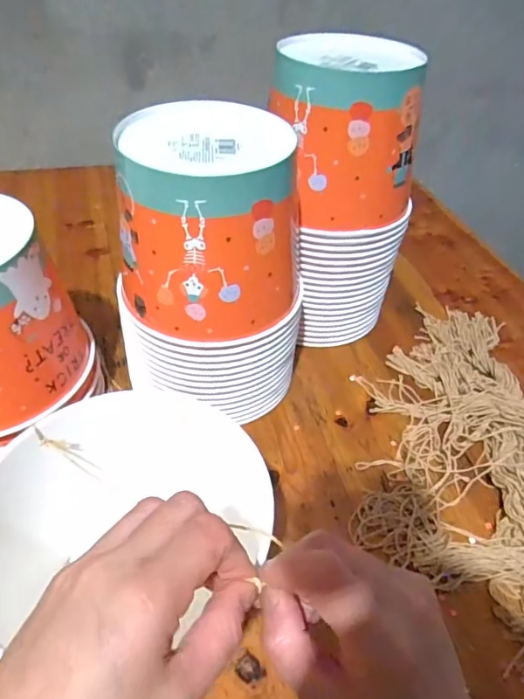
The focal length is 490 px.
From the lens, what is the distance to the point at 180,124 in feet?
1.266

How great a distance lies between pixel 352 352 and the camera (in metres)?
0.555

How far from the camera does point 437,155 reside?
4.050ft

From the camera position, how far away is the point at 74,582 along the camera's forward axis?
0.615 ft

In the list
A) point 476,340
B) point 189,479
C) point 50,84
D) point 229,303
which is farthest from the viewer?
point 50,84

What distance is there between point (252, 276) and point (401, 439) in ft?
0.732

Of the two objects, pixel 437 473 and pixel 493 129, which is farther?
pixel 493 129

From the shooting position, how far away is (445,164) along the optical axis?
4.086ft

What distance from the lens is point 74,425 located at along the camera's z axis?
1.060 feet

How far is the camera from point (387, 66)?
42.8cm

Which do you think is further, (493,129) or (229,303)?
(493,129)

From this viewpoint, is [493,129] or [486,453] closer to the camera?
[486,453]

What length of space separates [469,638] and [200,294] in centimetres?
31.7

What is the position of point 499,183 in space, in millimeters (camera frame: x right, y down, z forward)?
(587, -412, 1222)

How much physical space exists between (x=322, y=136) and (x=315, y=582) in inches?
13.68

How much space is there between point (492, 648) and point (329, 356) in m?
0.298

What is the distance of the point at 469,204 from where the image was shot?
4.227 feet

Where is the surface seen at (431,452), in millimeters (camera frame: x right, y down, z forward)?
(158, 95, 458)

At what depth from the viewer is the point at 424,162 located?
125.6 centimetres

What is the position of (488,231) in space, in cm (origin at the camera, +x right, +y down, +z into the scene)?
(59.7, -31.2, 130.0)

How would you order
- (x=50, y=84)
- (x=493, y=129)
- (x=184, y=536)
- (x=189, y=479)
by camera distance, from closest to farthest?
(x=184, y=536) < (x=189, y=479) < (x=50, y=84) < (x=493, y=129)

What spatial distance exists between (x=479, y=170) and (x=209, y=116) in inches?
41.34

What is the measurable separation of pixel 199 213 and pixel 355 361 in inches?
11.22
